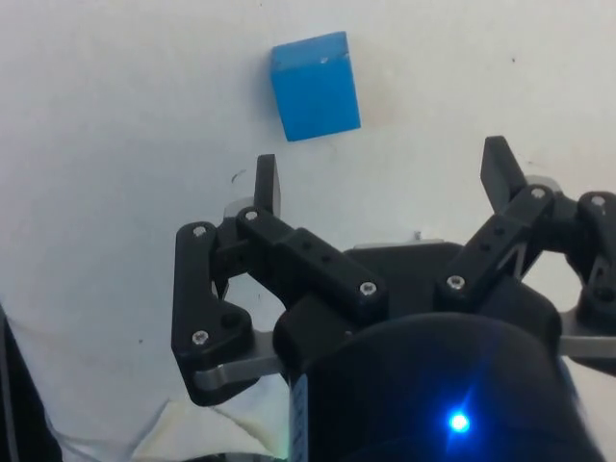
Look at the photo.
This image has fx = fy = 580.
Relative to the camera, the blue cube at column 315, row 86 sits at a depth of 362 millimeters.
As far as I can tell, pixel column 252, row 422 is 630 millimeters from the camera.
The camera sees pixel column 4, row 210 at a depth of 484 millimeters.
The range from the camera to pixel column 64, row 127 is 439 millimeters.
Pixel column 373, row 153 is at a depth of 447 millimeters.
How much farther pixel column 60, row 401 is than pixel column 144, row 164 from the camera: 170 millimeters.
